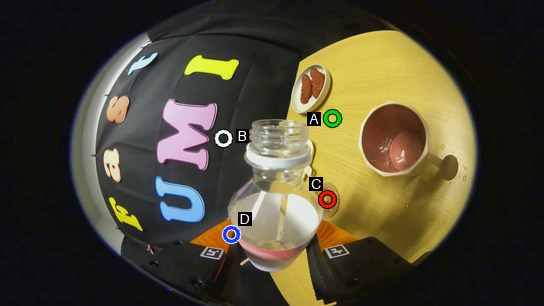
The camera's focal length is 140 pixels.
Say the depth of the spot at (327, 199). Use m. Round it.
0.30 m
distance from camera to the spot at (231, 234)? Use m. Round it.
0.10 m
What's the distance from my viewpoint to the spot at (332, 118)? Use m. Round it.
0.35 m
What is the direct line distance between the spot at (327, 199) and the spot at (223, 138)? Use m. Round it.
0.55 m
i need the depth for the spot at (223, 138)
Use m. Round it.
0.64 m
